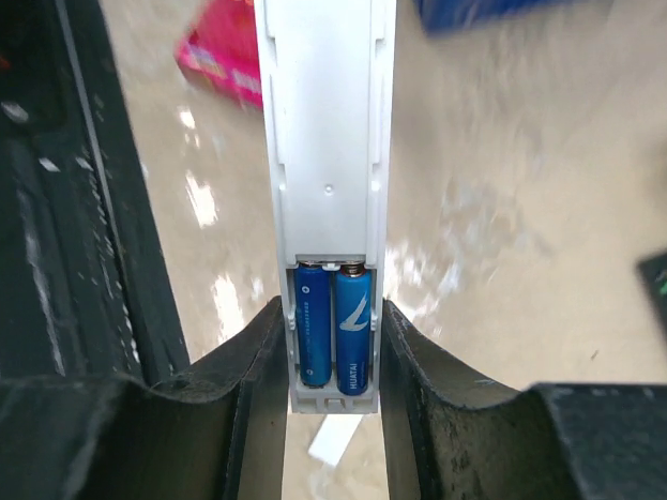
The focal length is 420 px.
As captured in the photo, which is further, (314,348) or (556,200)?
(556,200)

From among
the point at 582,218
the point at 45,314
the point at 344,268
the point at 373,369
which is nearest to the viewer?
the point at 373,369

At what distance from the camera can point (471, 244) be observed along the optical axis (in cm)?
37.7

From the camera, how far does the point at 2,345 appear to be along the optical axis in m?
0.352

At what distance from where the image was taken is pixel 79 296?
0.359m

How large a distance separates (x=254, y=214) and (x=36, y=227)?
18.5 cm

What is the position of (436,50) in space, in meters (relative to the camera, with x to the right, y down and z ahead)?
(0.095, -0.183, 0.387)

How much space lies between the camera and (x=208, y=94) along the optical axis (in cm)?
37.7

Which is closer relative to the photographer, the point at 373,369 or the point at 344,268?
the point at 373,369

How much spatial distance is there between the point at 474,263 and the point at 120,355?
0.319 m

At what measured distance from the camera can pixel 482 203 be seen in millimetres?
380

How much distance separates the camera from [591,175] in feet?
1.262

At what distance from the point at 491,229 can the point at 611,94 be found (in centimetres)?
17.5

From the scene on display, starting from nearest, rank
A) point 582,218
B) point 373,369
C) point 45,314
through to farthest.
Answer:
point 373,369 → point 45,314 → point 582,218

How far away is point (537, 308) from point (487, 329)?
5.0 cm

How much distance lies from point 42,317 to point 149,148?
0.170 m

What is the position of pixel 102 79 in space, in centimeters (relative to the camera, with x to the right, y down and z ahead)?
(-20.6, -15.1, 37.6)

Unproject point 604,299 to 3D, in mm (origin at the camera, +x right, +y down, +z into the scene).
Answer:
(248, 45, 378)

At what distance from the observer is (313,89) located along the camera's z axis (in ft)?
0.301

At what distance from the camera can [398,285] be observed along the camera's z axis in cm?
37.3

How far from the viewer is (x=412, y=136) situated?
15.02 inches

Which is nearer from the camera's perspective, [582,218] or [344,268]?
[344,268]

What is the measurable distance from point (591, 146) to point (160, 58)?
0.402 m
